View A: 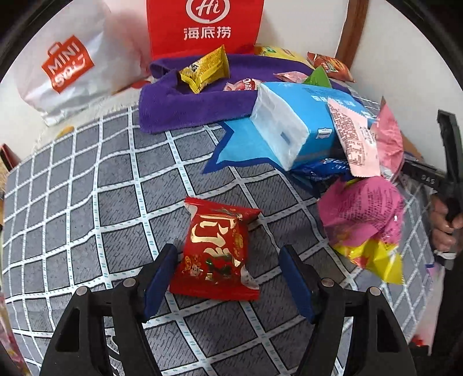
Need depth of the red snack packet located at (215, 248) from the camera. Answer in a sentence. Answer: Measured from the camera, the red snack packet located at (215, 248) is 10 cm away.
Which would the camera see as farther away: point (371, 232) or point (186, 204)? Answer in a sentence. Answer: Of point (371, 232) and point (186, 204), the more distant from the viewpoint is point (186, 204).
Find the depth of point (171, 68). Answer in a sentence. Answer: Point (171, 68) sits 26 cm from the camera.
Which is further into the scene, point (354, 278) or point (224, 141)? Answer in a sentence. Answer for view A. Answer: Of the two, point (354, 278) and point (224, 141), the farther is point (224, 141).
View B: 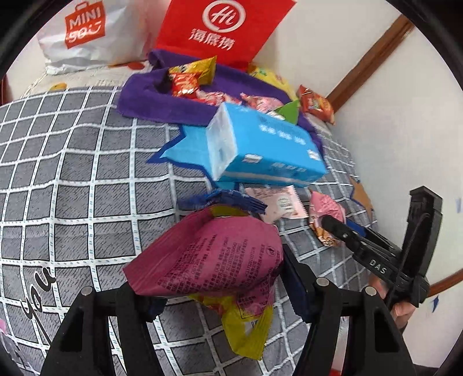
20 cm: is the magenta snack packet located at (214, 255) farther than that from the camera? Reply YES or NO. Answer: NO
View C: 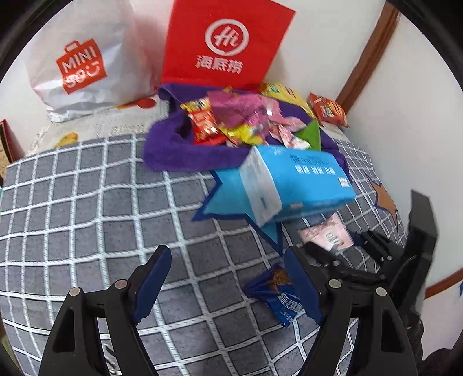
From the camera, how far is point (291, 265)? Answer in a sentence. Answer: Point (291, 265) has a depth from the camera of 10 cm.
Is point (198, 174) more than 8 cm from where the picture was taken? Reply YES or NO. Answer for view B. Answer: YES
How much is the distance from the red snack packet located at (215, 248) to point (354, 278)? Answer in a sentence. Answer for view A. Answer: From the red snack packet located at (215, 248) to point (354, 278) it is 12 cm.
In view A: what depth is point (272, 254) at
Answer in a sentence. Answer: Looking through the camera, point (272, 254) is about 12 cm away.
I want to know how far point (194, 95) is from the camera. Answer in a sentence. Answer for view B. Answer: Measured from the camera, point (194, 95) is 23 cm away.
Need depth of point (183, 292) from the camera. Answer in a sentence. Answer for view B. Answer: The distance from the camera to point (183, 292) is 7 cm.
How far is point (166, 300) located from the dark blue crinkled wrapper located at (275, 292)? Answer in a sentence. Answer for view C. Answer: The distance separating point (166, 300) and the dark blue crinkled wrapper located at (275, 292) is roughly 10 cm.
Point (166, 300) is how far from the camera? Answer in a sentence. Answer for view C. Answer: From where the picture was taken, point (166, 300) is about 14 cm away.
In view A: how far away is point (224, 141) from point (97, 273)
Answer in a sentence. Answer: Measured point to point, point (97, 273) and point (224, 141) are 17 cm apart.
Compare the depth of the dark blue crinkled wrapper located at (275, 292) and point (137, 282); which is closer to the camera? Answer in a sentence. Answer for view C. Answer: The dark blue crinkled wrapper located at (275, 292) and point (137, 282) differ in depth, and the closer of them is point (137, 282).
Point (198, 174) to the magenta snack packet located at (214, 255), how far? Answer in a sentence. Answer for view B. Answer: A straight line from point (198, 174) to the magenta snack packet located at (214, 255) would be 13 cm long.
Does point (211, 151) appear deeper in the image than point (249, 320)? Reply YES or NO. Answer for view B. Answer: YES
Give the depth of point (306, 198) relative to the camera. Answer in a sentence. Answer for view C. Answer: Point (306, 198) lies at roughly 18 cm from the camera.
